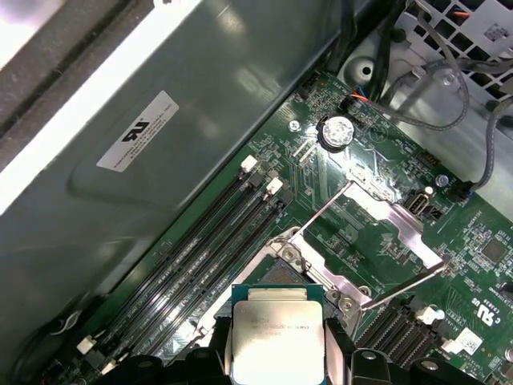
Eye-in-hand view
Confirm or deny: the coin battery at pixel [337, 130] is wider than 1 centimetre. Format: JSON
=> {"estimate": true}
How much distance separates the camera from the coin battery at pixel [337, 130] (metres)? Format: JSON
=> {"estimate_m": 0.202}
